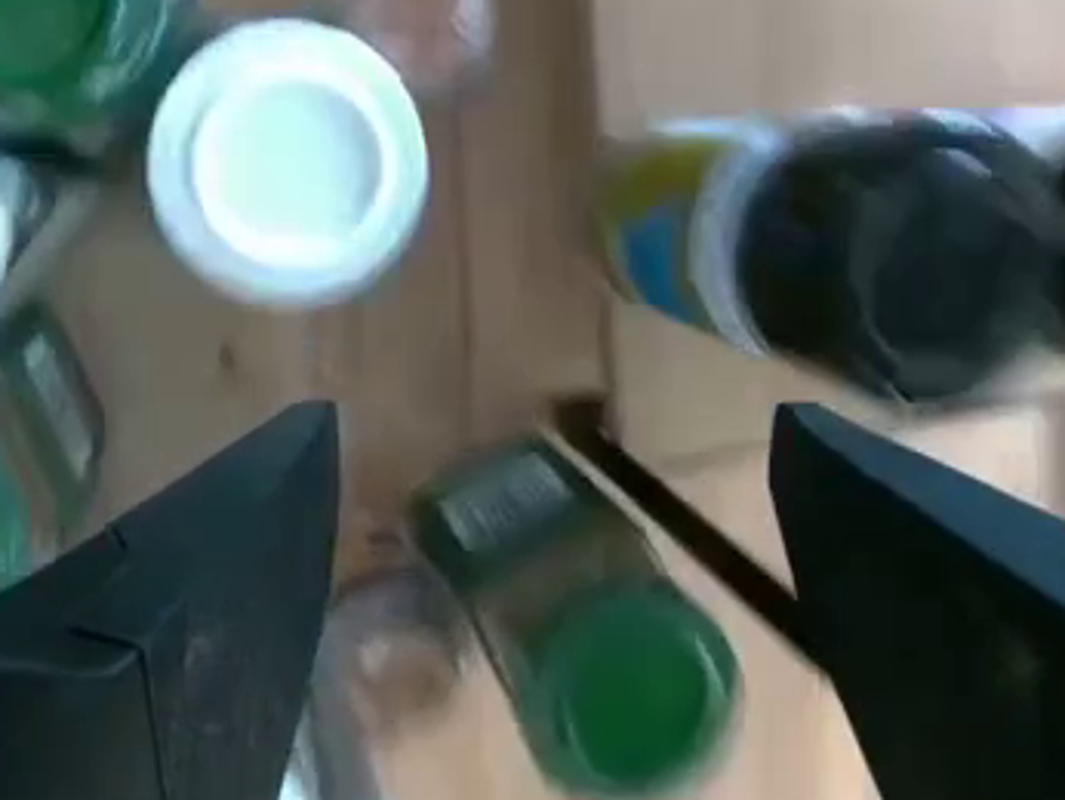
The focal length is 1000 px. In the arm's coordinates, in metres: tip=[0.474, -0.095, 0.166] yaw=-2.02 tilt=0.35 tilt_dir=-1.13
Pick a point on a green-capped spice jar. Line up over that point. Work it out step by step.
Green-capped spice jar: pixel (610, 650)
Spot straight below the gripper: (366, 282)
Error right in the picture ~ 0.034 m
Error up in the picture ~ -0.061 m
Picture right, in the arm's axes = (cos(yaw), sin(yaw)) = (cos(-2.02), sin(-2.02)) = (-0.434, -0.901)
Picture up, in the arm's axes = (-sin(yaw), cos(yaw)) = (0.901, -0.434)
Move = error right * picture right + error up * picture up = 0.034 * (-0.434, -0.901) + (-0.061) * (0.901, -0.434) = (-0.070, -0.004) m
Goal = tip + move = (0.474, -0.095) + (-0.070, -0.004) = (0.404, -0.099) m
Distance to move = sqrt((-0.070)**2 + (-0.004)**2) = 0.070 m
Lined up already (within 0.02 m)? 0.070 >= 0.02, so no
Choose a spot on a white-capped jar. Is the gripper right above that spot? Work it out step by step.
White-capped jar: pixel (287, 155)
Spot straight below the gripper: (366, 282)
Error right in the picture ~ -0.026 m
Error up in the picture ~ 0.032 m
Picture right, in the arm's axes = (cos(yaw), sin(yaw)) = (cos(-2.02), sin(-2.02)) = (-0.434, -0.901)
Picture up, in the arm's axes = (-sin(yaw), cos(yaw)) = (0.901, -0.434)
Move = error right * picture right + error up * picture up = -0.026 * (-0.434, -0.901) + 0.032 * (0.901, -0.434) = (0.040, 0.010) m
Goal = tip + move = (0.474, -0.095) + (0.040, 0.010) = (0.514, -0.085) m
Distance to move = sqrt(0.040**2 + 0.010**2) = 0.041 m
Lined up (within 0.02 m)? 0.041 >= 0.02, so no
